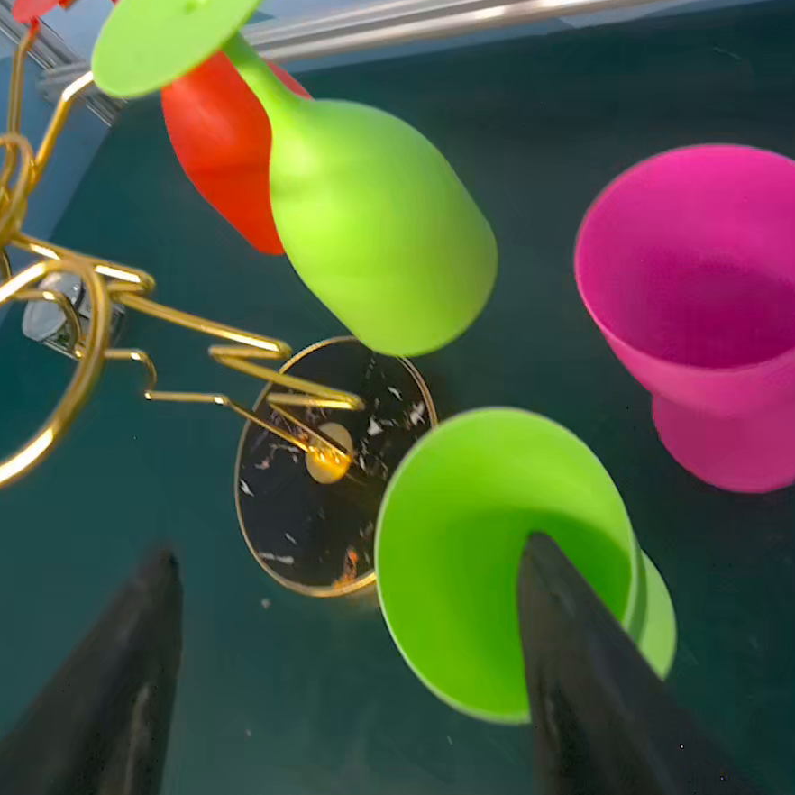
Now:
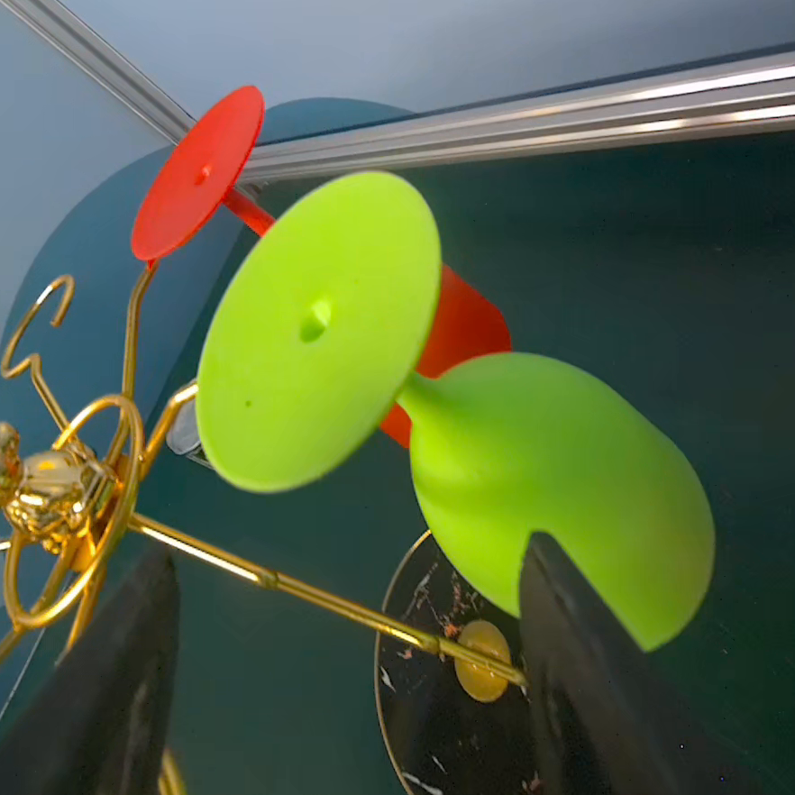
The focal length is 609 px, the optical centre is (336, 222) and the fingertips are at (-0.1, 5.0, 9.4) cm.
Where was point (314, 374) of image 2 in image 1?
[191, 31]
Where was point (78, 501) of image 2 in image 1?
out of view
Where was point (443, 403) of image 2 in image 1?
[298, 105]
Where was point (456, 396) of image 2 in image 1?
[310, 104]
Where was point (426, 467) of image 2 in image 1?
[281, 167]
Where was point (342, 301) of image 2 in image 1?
out of view
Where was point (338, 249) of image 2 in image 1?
out of view
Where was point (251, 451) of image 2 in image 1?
[141, 81]
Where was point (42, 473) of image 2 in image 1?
out of view
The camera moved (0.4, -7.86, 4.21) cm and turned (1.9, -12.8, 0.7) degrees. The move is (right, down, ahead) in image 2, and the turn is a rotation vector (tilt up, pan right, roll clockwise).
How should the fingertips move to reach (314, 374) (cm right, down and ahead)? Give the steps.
Match in image 1: (191, 31)
Lens distortion: small
Corrected for the turn = (191, 31) rotated by (-1.9, 12.8, -0.7) degrees = (328, 59)
Shift in y = 59 - 374 = -315 px
Pixels from centre = 59 - 222 = -163 px
Depth = (focal length · move down - pixels from centre · move ahead) / shift = (609 · (-7.86) - (-163) · 4.21) / (-315) = (-4786.74 - (-686.23)) / (-315) = -4100.51 / (-315) = 13.0 cm
Right of the camera = (x - centre x) · depth / focal length = (314 - 336) · 13.0 / 609 = -0.5 cm
Down from the camera = (y - centre y) · depth / focal length = (374 - 222) · 13.0 / 609 = 3.2 cm
From the fingertips = (right, down, depth) - fingertips = (-0.5, 3.2, 13.0) - (-0.1, 5.0, 9.4) = (-0.4, -1.8, 3.6) cm
If I closed now, would that point be between the fingertips? no
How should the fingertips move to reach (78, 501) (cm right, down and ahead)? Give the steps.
Match in image 1: out of view, so can't triangulate
Depth ≈ 18.9 cm
Right of the camera ≈ -8.0 cm
Down from the camera ≈ 8.2 cm
From the fingertips = (right, down, depth) - fingertips = (-8.0, 8.2, 18.9) - (-0.1, 5.0, 9.4) = (-7.9, 3.2, 9.5) cm
If I closed now, would that point be between the fingertips? no
